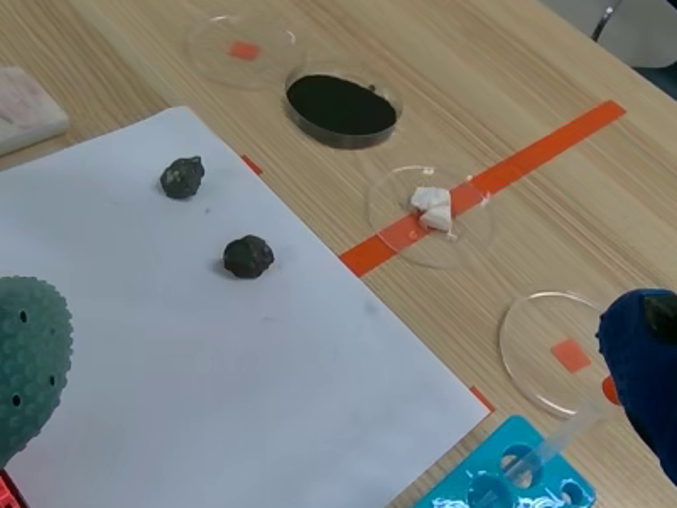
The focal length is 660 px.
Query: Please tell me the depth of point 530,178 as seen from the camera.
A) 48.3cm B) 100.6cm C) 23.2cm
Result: A
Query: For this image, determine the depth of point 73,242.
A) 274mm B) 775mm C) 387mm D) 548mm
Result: C
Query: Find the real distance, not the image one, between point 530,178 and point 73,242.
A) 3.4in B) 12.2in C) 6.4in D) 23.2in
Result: B
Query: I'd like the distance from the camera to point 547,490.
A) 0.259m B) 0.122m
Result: A
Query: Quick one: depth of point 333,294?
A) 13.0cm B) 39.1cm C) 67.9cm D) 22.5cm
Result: B
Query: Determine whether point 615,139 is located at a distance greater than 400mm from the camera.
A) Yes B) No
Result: A
